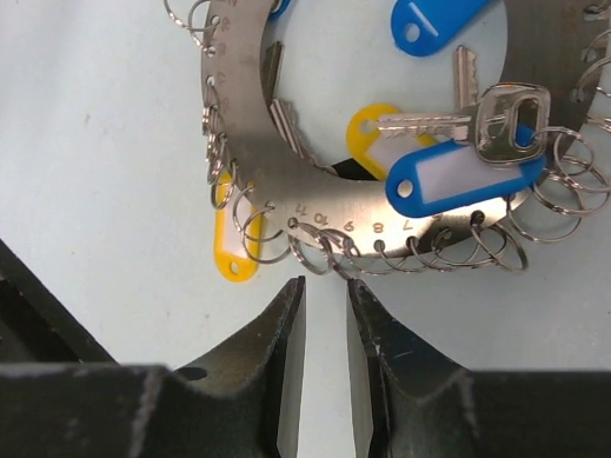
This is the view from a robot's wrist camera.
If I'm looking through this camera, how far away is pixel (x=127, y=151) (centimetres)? 22.9 cm.
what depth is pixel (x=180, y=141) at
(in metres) 0.213 m.
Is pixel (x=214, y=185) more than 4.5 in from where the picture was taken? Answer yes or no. Yes.
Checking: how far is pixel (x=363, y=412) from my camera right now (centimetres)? 9.0 cm.
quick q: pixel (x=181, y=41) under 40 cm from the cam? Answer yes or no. Yes.
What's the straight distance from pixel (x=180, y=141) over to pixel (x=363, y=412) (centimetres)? 16.0 cm.
